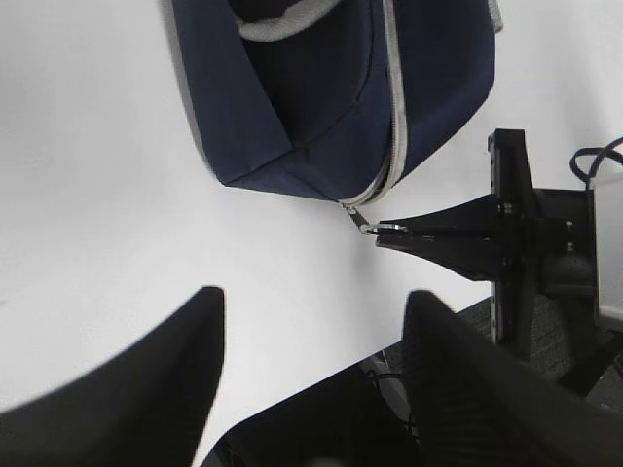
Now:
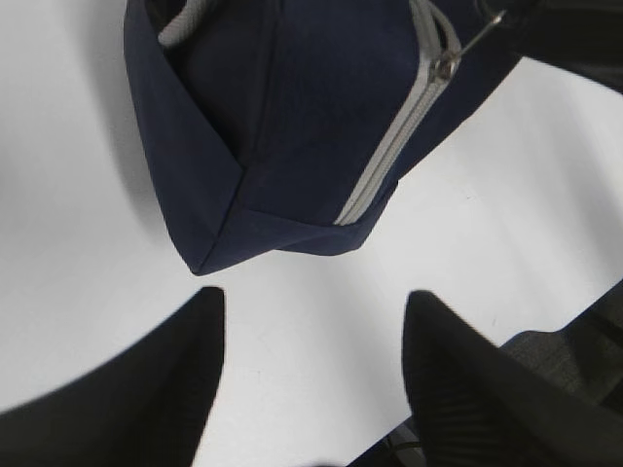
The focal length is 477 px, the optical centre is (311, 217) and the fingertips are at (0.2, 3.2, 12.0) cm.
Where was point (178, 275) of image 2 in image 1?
[204, 183]
